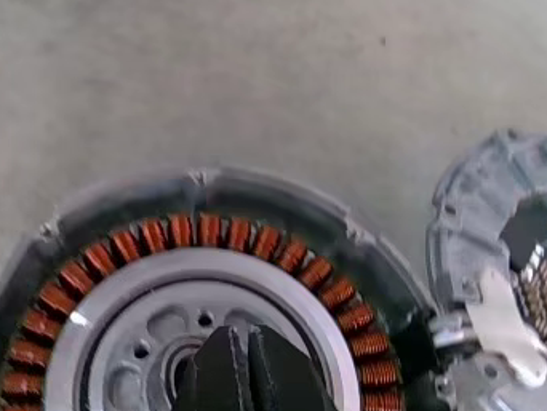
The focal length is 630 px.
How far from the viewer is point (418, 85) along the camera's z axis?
0.184m

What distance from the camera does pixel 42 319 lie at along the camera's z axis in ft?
0.370

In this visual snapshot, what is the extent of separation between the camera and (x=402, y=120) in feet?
0.579

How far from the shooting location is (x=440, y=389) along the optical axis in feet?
0.381

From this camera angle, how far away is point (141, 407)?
10.9 centimetres

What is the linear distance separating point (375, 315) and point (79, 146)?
0.274ft

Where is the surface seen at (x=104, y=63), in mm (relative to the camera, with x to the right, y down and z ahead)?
(-46, -39, 171)

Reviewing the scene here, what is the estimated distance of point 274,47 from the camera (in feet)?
0.598

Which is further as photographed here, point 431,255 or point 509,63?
point 509,63

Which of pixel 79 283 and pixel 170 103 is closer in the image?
pixel 79 283

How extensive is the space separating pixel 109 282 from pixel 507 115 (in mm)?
121

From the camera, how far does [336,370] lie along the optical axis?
11.6 centimetres

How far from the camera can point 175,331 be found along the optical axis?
0.384 ft

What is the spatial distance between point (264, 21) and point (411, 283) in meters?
0.097

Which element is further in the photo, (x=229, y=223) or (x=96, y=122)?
(x=96, y=122)

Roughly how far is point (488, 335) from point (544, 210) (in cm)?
4.5

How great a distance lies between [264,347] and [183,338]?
35 millimetres

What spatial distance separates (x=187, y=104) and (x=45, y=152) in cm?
3.9

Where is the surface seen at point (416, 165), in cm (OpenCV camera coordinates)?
(3.6, -1.0, 17.0)

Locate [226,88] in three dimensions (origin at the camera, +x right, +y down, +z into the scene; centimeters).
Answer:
(-1.3, -3.1, 17.3)

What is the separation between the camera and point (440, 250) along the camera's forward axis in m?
0.127
